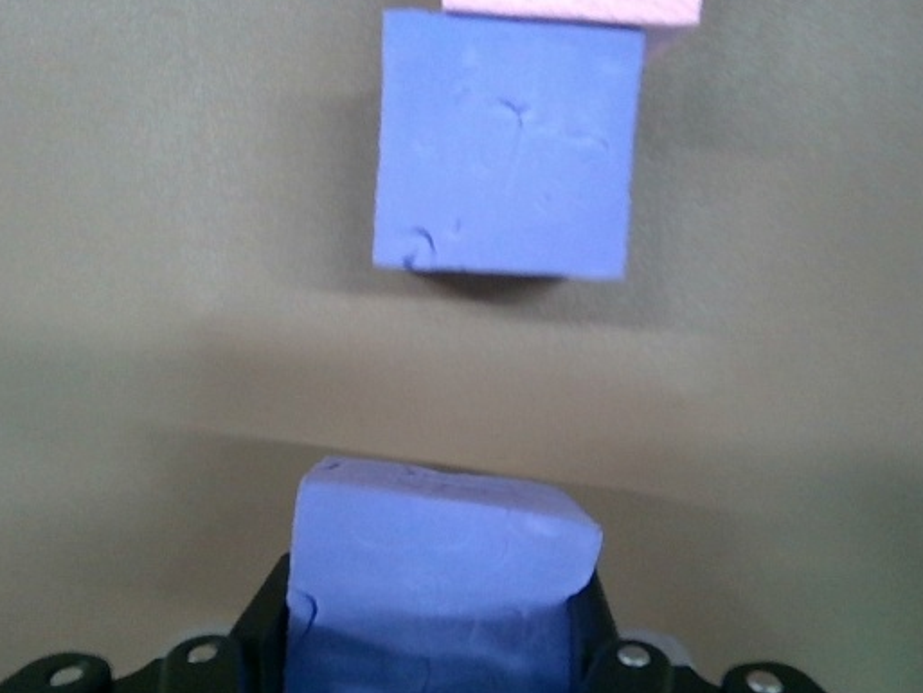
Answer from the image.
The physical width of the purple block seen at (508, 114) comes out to 2.2 inches.
